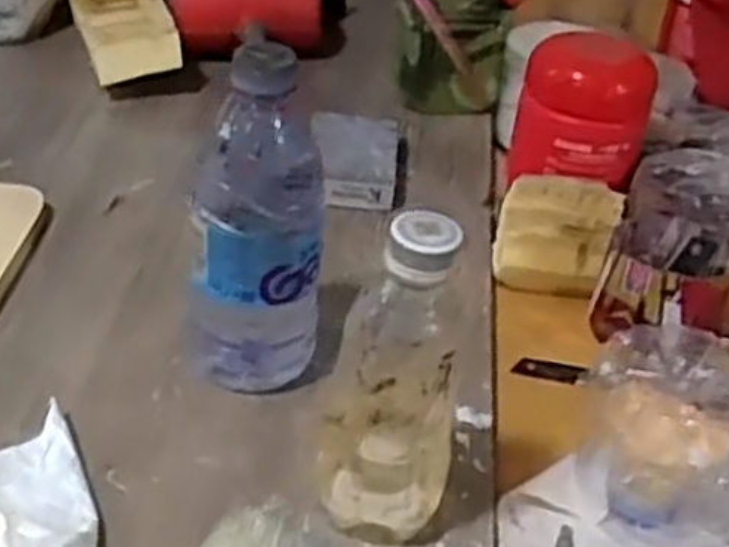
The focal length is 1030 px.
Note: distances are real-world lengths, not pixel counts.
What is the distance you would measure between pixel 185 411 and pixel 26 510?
111 mm

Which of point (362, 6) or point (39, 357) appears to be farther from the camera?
point (362, 6)

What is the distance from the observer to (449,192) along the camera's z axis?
2.442 feet

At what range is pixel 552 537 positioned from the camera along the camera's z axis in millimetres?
527

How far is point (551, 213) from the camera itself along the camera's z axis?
680 mm

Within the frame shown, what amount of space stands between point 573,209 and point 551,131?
54 millimetres

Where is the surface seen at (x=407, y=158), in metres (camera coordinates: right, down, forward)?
(0.032, -0.090, 0.799)

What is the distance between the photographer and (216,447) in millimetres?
542

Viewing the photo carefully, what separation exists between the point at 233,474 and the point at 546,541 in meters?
0.158

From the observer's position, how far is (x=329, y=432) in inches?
19.06

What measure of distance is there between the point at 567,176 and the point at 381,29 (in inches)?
14.46

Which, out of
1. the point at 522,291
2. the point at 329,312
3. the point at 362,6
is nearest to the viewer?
the point at 329,312

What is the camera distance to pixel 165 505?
0.509m

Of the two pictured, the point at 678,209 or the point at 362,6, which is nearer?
the point at 678,209

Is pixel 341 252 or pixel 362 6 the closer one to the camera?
pixel 341 252

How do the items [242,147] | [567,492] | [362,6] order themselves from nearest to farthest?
[242,147], [567,492], [362,6]

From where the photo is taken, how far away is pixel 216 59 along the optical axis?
2.907 ft

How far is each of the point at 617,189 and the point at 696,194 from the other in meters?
0.053

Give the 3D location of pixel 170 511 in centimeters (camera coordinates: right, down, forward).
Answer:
(-9.6, 11.7, 50.6)

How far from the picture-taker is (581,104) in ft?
2.156

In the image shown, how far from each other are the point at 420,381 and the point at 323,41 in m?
0.525

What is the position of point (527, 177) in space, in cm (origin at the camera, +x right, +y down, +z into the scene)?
(10.4, -6.3, 67.5)

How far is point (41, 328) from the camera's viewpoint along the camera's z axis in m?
0.591
